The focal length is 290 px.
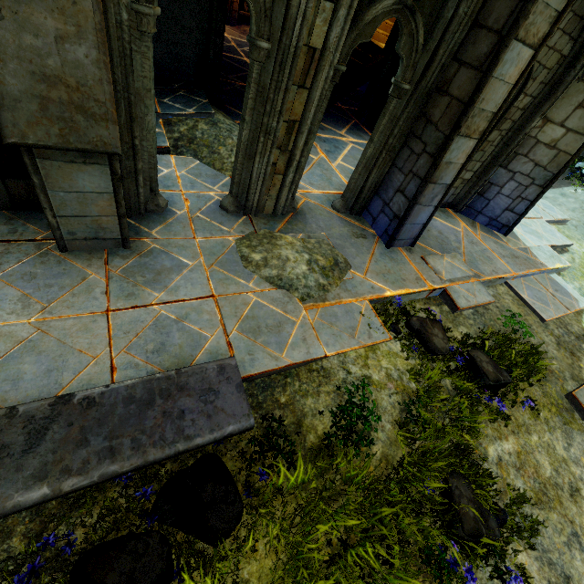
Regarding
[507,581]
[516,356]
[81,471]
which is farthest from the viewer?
[516,356]

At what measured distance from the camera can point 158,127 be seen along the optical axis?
543 centimetres

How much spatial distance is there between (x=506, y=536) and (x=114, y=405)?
168 inches

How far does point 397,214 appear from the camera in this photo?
5.15m

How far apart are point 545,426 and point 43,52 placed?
23.0ft

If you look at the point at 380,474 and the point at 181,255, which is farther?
the point at 181,255

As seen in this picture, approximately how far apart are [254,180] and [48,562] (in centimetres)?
432

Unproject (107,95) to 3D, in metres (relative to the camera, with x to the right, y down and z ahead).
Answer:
(-1.54, -1.64, 2.43)

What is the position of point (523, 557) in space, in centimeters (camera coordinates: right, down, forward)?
(247, 284, 312)

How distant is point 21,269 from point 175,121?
13.5ft

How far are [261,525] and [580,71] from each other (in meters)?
8.51

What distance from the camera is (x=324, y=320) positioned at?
3865mm

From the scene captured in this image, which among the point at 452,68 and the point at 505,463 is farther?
the point at 452,68

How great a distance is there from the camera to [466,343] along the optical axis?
4.62 m

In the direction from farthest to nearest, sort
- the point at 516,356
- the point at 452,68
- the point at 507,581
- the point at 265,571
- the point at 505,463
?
1. the point at 516,356
2. the point at 452,68
3. the point at 505,463
4. the point at 507,581
5. the point at 265,571

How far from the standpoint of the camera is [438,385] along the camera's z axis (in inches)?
154

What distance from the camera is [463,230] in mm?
6910

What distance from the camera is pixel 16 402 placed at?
92.7 inches

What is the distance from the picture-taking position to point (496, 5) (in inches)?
138

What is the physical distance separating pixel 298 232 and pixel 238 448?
3341 mm

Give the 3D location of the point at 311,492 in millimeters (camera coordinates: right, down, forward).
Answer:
(179, 1823, 2658)

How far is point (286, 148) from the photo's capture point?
4.18 m

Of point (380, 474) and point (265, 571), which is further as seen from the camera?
point (380, 474)
